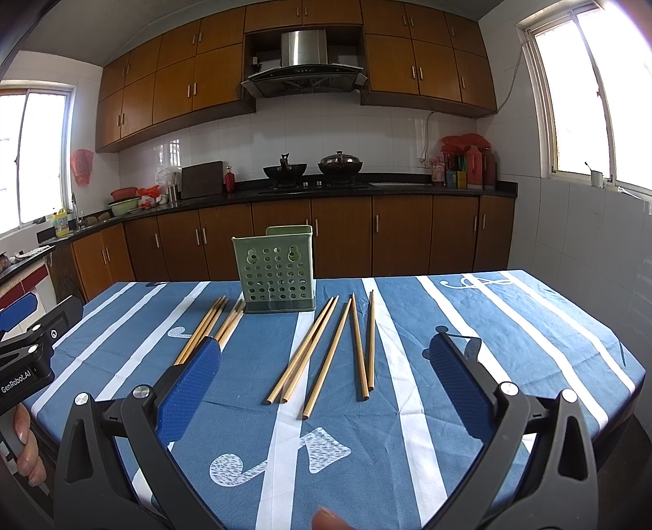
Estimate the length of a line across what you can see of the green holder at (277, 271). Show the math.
Real span: about 13.1 cm
Edges: (238, 272), (312, 268)
Apparent span = sqrt((312 - 238)^2 + (272 - 268)^2) = 74 px
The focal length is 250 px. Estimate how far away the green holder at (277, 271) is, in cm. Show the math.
Distance = focal length * real span / apparent span = 250 * 13.1 / 74 = 44.3 cm
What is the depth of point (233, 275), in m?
1.694
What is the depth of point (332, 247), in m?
1.635
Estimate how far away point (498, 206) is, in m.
1.520
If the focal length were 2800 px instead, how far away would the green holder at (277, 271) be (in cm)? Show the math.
Distance = focal length * real span / apparent span = 2800 * 13.1 / 74 = 495.7 cm
